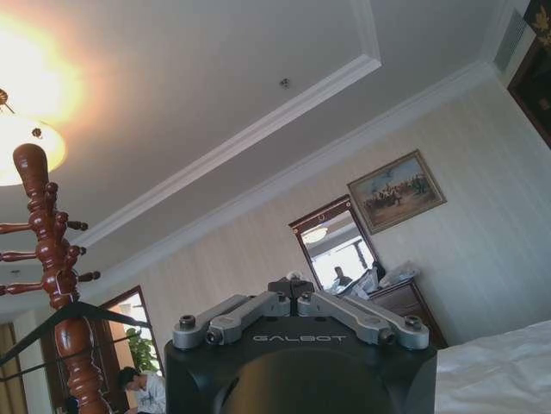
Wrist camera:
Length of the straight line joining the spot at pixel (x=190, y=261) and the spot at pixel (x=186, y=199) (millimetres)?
From the spot at pixel (x=190, y=261) to the spot at pixel (x=186, y=199) it is 1099 mm.
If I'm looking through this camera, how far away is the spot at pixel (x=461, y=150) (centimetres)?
The camera sees the spot at pixel (x=461, y=150) at a depth of 332.2 cm.
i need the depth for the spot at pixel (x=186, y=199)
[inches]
From the viewpoint of this photo, the spot at pixel (x=186, y=199) is 144.4 in away.
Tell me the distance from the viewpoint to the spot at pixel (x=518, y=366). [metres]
From where the picture was taken, the spot at pixel (x=518, y=366) is about 1.041 m away.
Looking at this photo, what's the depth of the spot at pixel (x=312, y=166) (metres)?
The depth of the spot at pixel (x=312, y=166) is 3.914 m.
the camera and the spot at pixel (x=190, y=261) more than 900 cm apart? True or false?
False.
